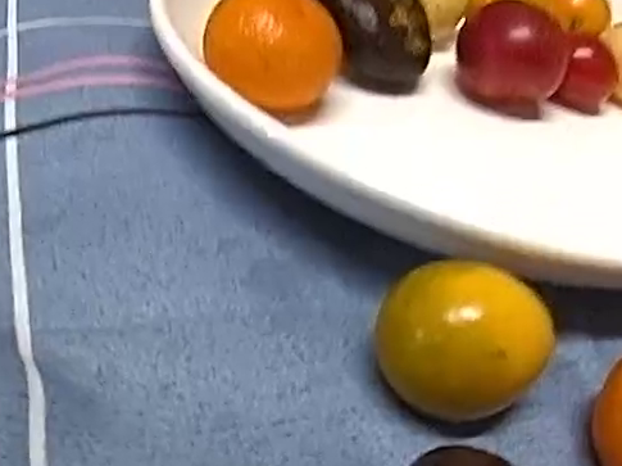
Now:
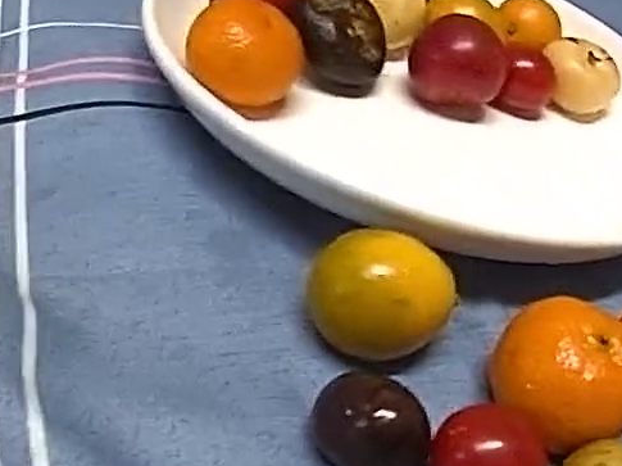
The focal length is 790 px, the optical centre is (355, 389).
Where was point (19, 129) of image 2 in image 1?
[11, 146]
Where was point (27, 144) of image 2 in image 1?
[21, 164]
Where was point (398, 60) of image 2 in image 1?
[444, 51]
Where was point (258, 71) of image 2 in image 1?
[292, 68]
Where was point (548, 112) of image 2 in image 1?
[608, 106]
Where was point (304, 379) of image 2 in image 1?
[377, 448]
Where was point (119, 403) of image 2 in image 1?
out of view
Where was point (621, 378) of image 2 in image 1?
out of view
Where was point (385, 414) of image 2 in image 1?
out of view
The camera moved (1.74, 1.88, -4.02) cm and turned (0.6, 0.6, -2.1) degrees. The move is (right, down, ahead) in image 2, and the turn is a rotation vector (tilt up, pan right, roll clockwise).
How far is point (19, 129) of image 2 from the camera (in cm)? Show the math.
Same point in image 1: (11, 146)
Lens distortion: too large to triangulate
Depth by eye ≈ 26.2 cm
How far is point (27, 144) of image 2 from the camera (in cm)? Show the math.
Same point in image 1: (21, 164)
Lens distortion: too large to triangulate
Depth by eye ≈ 25.8 cm
